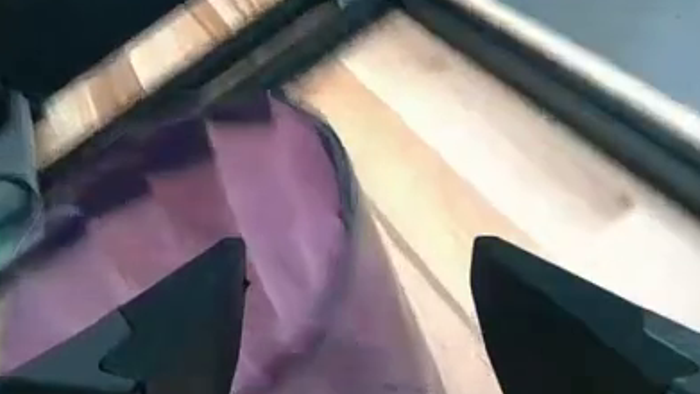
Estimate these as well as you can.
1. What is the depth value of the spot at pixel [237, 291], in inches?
3.7 inches
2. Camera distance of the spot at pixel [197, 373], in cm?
7.4 centimeters
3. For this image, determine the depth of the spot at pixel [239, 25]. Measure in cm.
46.4 centimeters
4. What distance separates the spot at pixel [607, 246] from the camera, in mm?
254 millimeters
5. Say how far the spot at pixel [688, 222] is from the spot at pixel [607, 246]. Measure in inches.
1.2 inches
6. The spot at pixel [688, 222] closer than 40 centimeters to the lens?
yes
